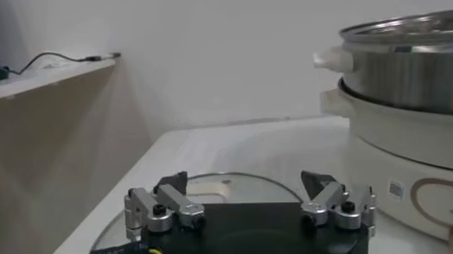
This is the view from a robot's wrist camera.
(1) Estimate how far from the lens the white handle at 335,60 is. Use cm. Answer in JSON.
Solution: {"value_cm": 33.8}
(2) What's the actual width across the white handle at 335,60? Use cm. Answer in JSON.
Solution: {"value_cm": 4.7}
